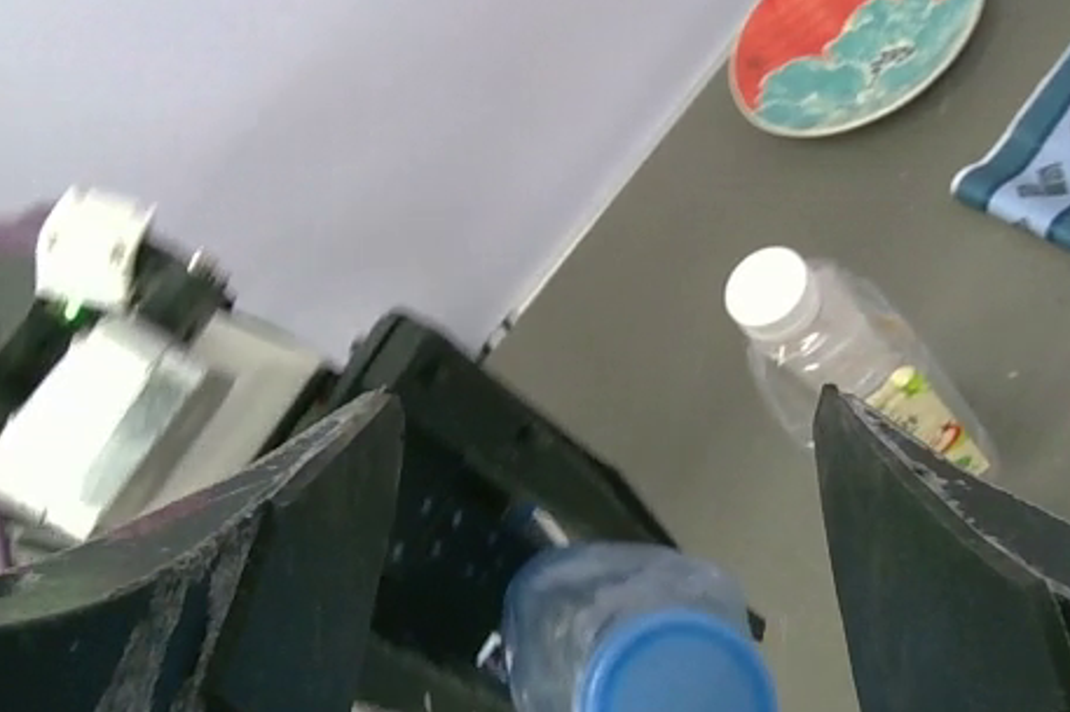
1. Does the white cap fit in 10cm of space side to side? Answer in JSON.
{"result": true}
